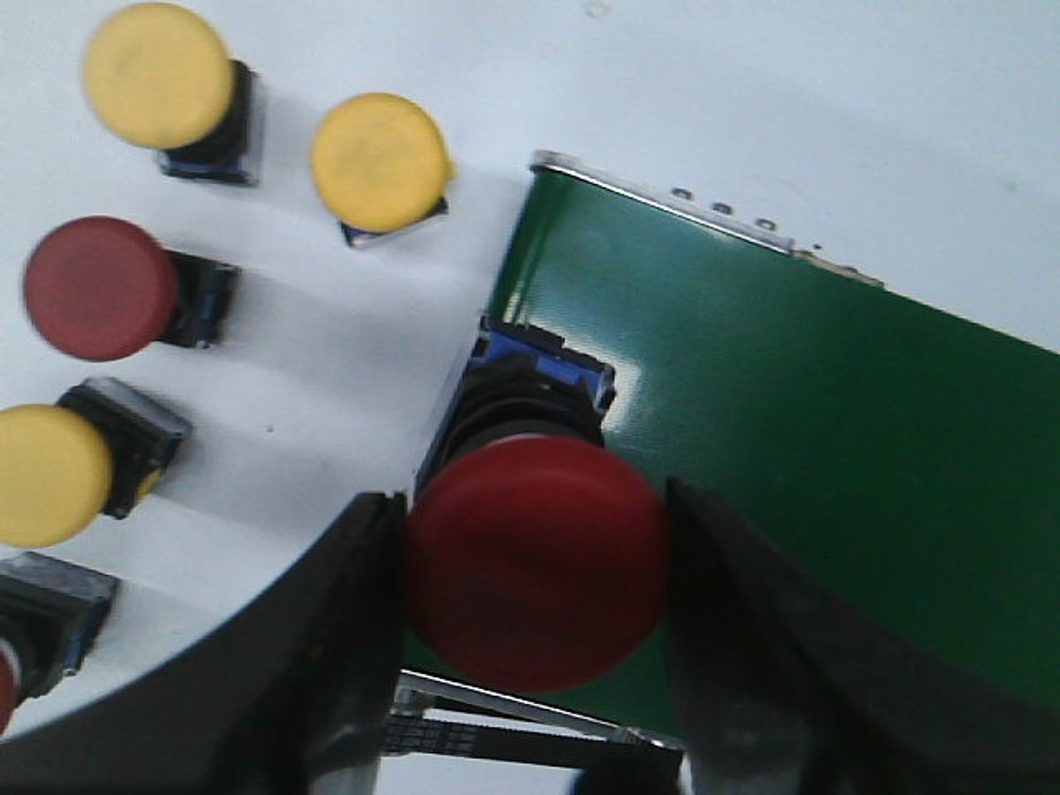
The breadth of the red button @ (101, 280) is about 1.5 inches.
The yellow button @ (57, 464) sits 8.5 inches from the camera.
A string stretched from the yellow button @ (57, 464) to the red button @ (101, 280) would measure 2.0 inches.
